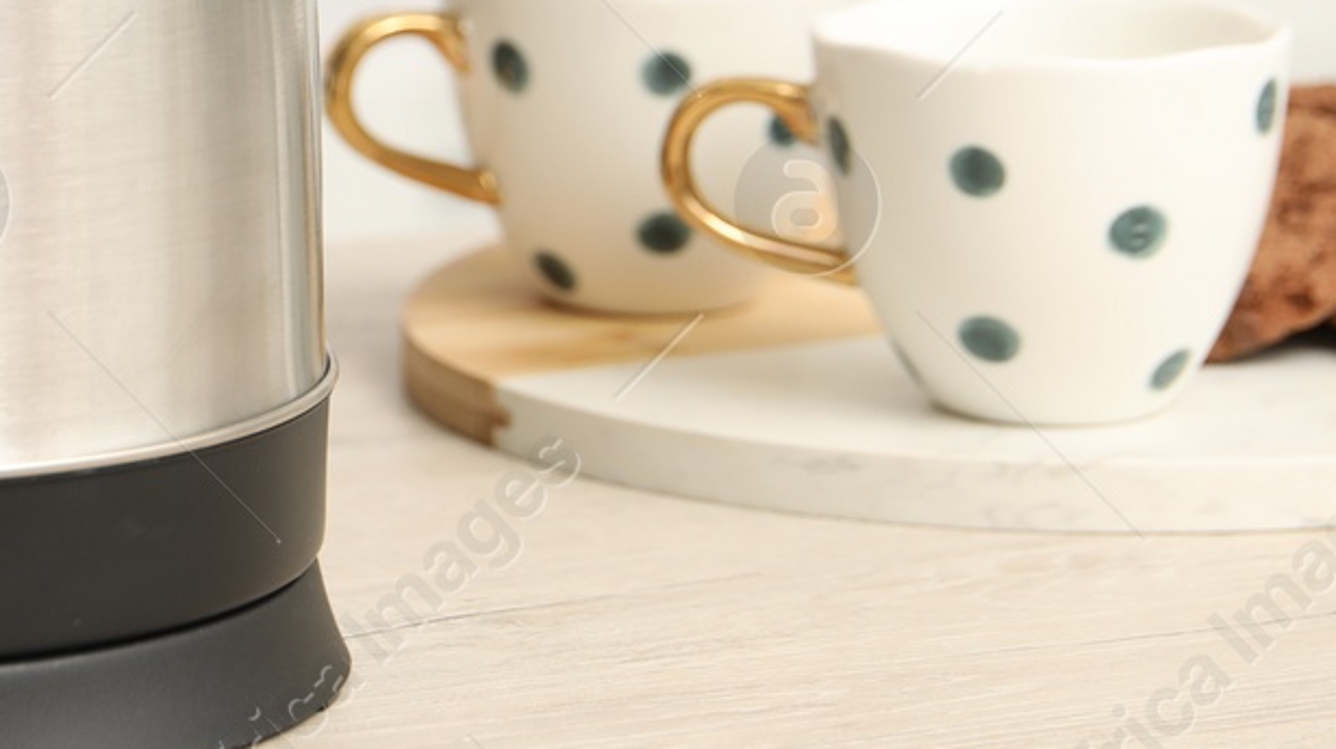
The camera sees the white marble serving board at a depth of 93.5 cm.
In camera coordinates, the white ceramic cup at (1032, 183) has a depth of 92.9 cm.
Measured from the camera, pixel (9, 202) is 80.3 cm away.
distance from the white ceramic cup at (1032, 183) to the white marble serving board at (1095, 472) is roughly 5.4 cm
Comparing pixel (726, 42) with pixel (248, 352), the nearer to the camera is pixel (248, 352).
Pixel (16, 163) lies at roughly 80.4 cm from the camera.
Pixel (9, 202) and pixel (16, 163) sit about 0.6 cm from each other.
